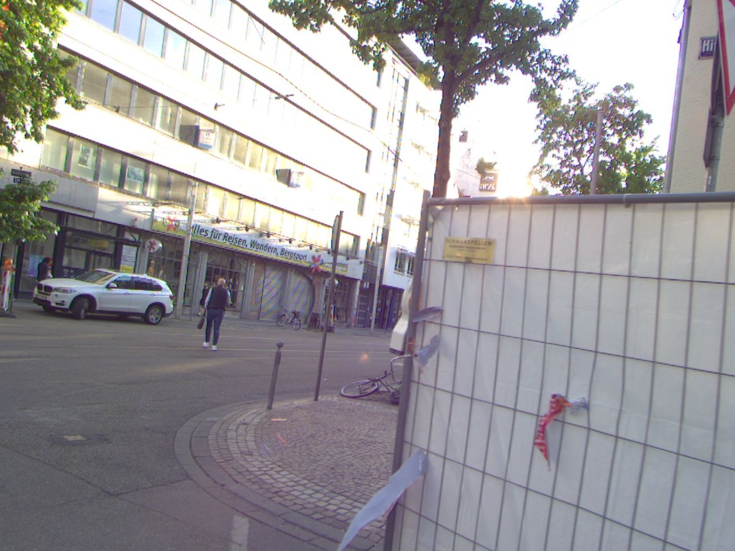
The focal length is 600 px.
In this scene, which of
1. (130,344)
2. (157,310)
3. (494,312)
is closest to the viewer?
(494,312)

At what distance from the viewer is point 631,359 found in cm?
195

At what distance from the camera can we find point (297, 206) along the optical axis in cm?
3759

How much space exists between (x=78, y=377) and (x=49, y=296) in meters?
13.2

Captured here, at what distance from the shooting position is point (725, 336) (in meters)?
1.74

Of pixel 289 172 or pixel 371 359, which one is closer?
pixel 371 359

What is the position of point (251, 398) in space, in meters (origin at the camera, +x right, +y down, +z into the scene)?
(-1.80, 1.84, 9.27)

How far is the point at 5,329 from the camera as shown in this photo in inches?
539

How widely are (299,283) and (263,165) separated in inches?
321

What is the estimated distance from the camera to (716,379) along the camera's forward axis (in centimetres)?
175

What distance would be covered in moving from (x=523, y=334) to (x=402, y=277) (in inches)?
1915

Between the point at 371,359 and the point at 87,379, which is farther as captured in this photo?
the point at 371,359

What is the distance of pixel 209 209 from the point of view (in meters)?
32.1

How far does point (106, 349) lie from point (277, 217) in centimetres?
2824

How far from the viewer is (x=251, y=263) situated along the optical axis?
3522cm

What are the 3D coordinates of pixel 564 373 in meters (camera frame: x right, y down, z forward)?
(0.72, 0.34, 2.14)

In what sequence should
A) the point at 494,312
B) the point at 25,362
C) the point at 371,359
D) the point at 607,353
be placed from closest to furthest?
1. the point at 607,353
2. the point at 494,312
3. the point at 25,362
4. the point at 371,359

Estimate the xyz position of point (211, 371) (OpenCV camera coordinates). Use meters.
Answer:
(-2.97, 1.77, 11.48)

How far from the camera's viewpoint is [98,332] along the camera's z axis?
1592 cm

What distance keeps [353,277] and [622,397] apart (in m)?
41.8

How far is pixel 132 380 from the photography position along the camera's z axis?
922cm

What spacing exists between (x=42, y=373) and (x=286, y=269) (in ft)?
96.9
